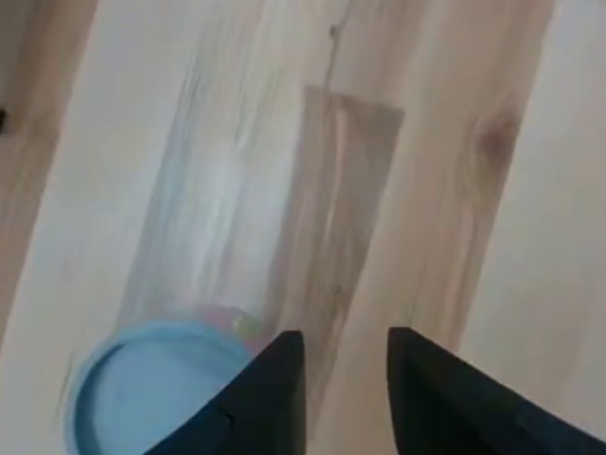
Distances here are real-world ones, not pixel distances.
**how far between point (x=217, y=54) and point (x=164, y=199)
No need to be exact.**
0.06 meters.

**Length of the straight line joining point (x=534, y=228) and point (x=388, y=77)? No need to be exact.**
0.08 meters.

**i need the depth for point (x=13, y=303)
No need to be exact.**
0.24 meters.

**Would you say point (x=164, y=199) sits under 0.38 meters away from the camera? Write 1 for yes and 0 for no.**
1

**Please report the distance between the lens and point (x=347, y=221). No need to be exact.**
0.23 meters.

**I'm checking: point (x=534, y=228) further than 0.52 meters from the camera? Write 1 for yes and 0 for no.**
0

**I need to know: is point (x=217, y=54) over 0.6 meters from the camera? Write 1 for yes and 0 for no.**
0

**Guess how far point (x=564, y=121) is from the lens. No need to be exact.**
0.23 meters.

